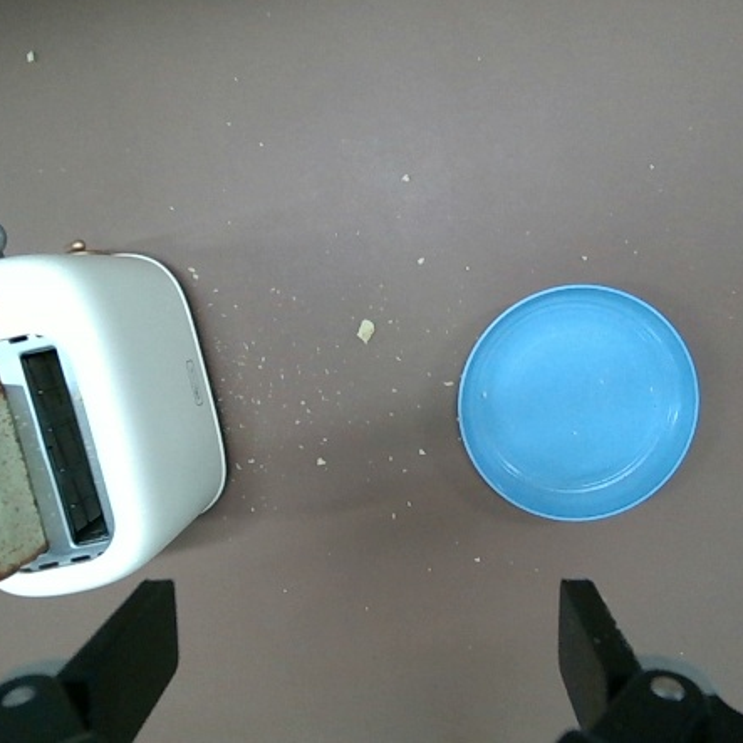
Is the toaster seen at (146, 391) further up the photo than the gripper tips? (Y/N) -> Y.
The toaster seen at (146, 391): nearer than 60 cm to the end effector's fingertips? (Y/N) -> Y.
